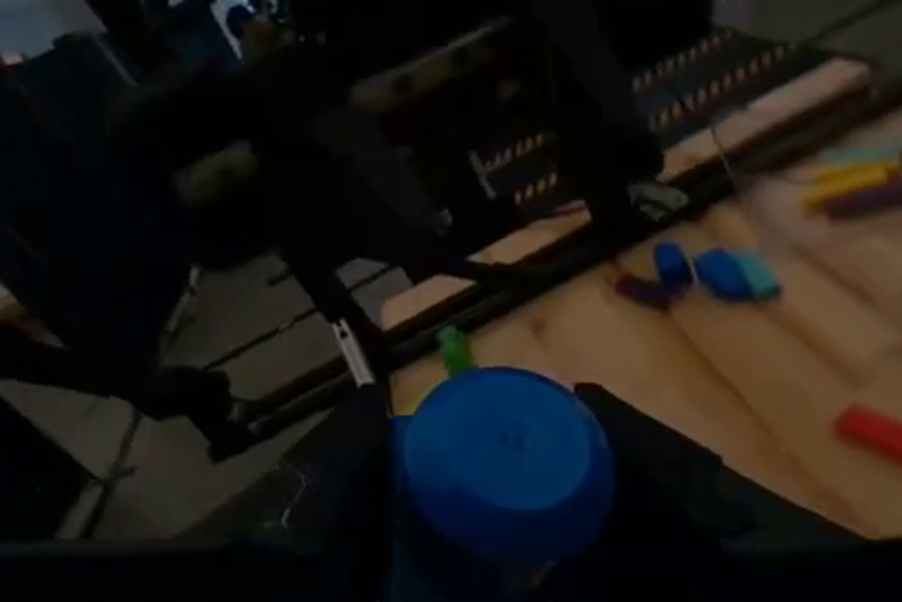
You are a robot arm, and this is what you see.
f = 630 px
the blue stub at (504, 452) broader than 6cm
No.
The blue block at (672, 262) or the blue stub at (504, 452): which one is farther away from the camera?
The blue block.
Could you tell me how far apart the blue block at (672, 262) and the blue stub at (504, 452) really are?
Approximately 66.1cm.
